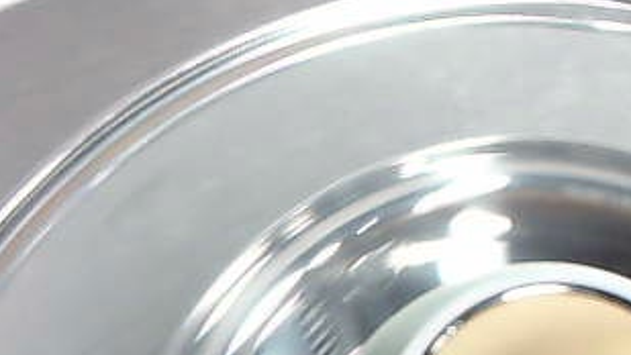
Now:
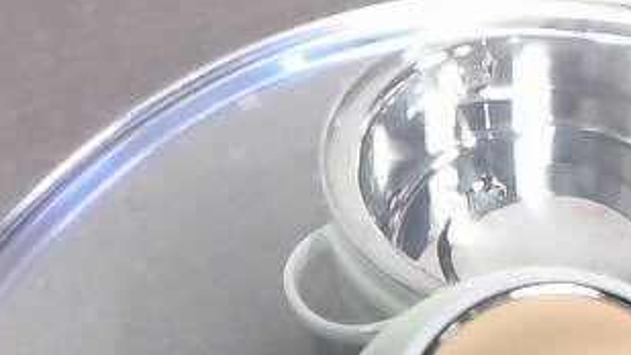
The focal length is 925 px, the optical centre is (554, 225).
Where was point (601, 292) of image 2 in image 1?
moved
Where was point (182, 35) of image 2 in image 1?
out of view
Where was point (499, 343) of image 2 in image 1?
moved
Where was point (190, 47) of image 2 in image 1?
out of view
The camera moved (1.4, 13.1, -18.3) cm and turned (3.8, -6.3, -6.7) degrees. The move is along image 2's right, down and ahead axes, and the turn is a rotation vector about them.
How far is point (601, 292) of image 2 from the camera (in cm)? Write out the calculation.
In image 1: it moved, so can't triangulate
Depth by eye ≈ 11.9 cm
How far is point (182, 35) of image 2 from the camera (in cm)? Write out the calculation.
In image 1: out of view, so can't triangulate
Depth by eye ≈ 72.5 cm
